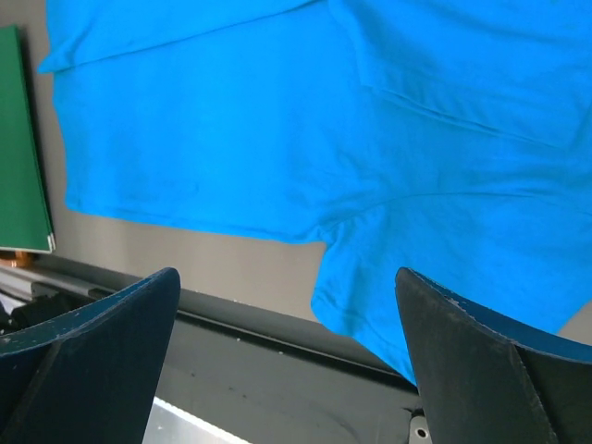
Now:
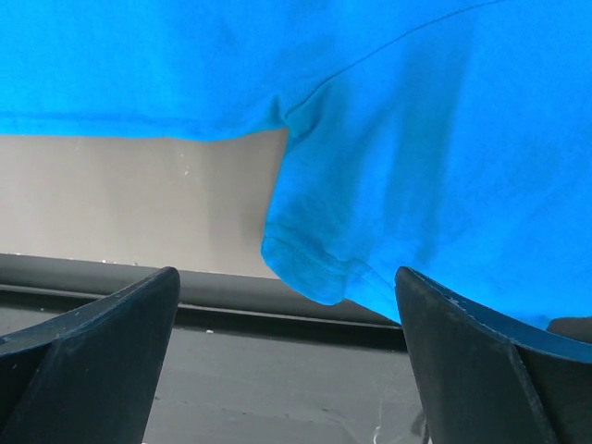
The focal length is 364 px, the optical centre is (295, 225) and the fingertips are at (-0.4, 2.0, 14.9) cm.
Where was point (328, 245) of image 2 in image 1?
[338, 300]
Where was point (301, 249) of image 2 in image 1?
[326, 301]
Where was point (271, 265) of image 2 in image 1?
[312, 309]
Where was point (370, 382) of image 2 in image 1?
[371, 404]
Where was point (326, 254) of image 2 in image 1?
[337, 304]
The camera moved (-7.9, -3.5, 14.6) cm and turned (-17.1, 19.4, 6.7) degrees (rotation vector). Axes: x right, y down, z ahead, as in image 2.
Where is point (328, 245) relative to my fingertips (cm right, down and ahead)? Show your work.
In image 1: (338, 300)
Lens distortion: small
Corrected for the turn = (338, 300) rotated by (17.1, -19.4, -6.7) degrees = (215, 192)
Disparity in x = 215 - 328 = -113 px
Pixels from centre = 215 - 295 = -80 px
Depth = (focal length · move right - pixels from centre · move ahead) / disparity = (364 · (-7.9) - (-80) · 14.6) / (-113) = (-2875.6 - (-1168)) / (-113) = -1707.6 / (-113) = 15.1 cm
Right of the camera = (x - centre x) · depth / focal length = (328 - 295) · 15.1 / 364 = 1.4 cm
Down from the camera = (y - centre y) · depth / focal length = (245 - 225) · 15.1 / 364 = 0.8 cm
Offset = (right, down, depth) - fingertips = (1.4, 0.8, 15.1) - (-0.4, 2.0, 14.9) = (1.8, -1.2, 0.2) cm
Between the fingers? maybe
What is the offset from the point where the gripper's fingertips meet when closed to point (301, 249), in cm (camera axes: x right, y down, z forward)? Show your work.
In image 1: (326, 301)
Lens distortion: small
Corrected for the turn = (326, 301) rotated by (17.1, -19.4, -6.7) degrees = (203, 194)
Disparity in x = 203 - 301 = -98 px
Pixels from centre = 203 - 295 = -92 px
Depth = (focal length · move right - pixels from centre · move ahead) / disparity = (364 · (-7.9) - (-92) · 14.6) / (-98) = (-2875.6 - (-1343.2)) / (-98) = -1532.4 / (-98) = 15.6 cm
Right of the camera = (x - centre x) · depth / focal length = (301 - 295) · 15.6 / 364 = 0.3 cm
Down from the camera = (y - centre y) · depth / focal length = (249 - 225) · 15.6 / 364 = 1.0 cm
Offset = (right, down, depth) - fingertips = (0.3, 1.0, 15.6) - (-0.4, 2.0, 14.9) = (0.7, -1.0, 0.7) cm
Between the fingers? maybe
